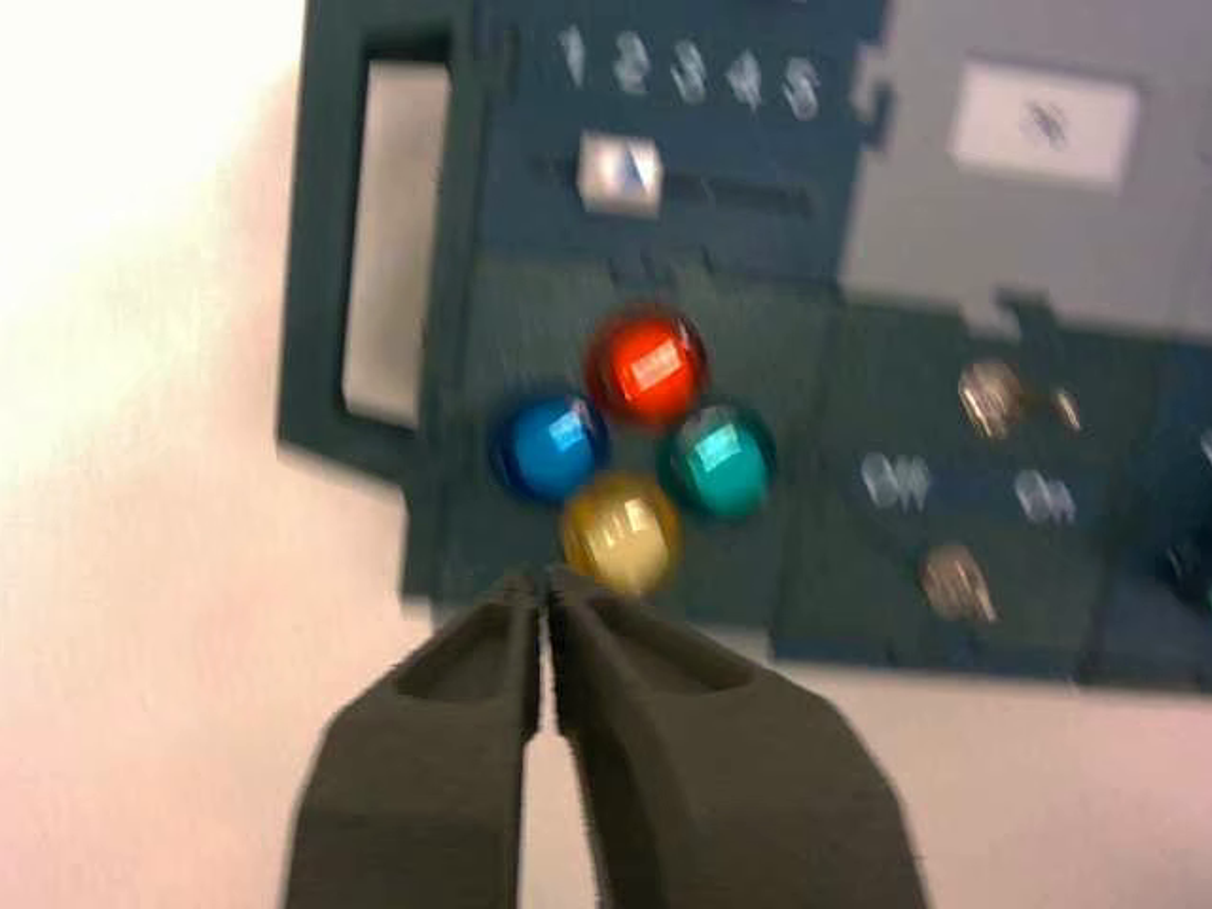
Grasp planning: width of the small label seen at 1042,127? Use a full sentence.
Side to side, the width of the small label seen at 1042,127 is about 2.6 centimeters.
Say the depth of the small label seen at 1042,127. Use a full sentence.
The small label seen at 1042,127 is at a depth of 21.8 centimeters.
